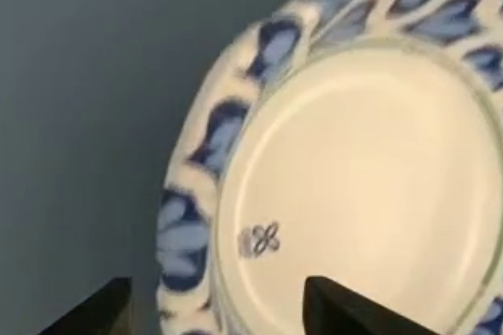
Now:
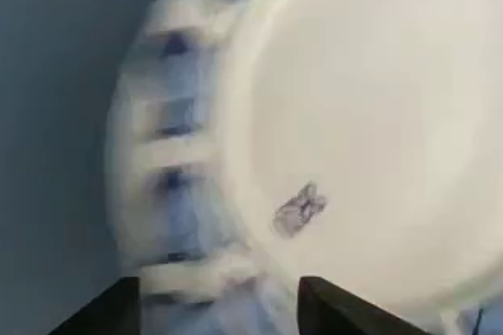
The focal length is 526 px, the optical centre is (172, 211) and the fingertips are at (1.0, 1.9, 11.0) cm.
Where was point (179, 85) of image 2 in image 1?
[208, 139]
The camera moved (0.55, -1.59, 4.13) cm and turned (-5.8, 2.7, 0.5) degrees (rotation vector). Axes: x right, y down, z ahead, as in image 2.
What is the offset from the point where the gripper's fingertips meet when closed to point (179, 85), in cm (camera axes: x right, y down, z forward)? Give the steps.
Match in image 1: (208, 139)
Lens distortion: small
With the camera's turn undone = (208, 139) rotated by (5.8, -2.7, -0.5) degrees = (183, 84)
Parallax in x = 183 − 179 = 4 px, too small to triangulate
Estimated depth ≈ 10.6 cm
Right of the camera = (x − centre x) × depth ÷ focal length = (179 − 172) × 10.6 ÷ 526 = 0.1 cm
Down from the camera = (y − centre y) × depth ÷ focal length = (85 − 211) × 10.6 ÷ 526 = -2.5 cm
Offset = (right, down, depth) − fingertips = (0.1, -2.5, 10.6) − (1.0, 1.9, 11.0) = (-0.9, -4.4, -0.4) cm
Between the fingers? no
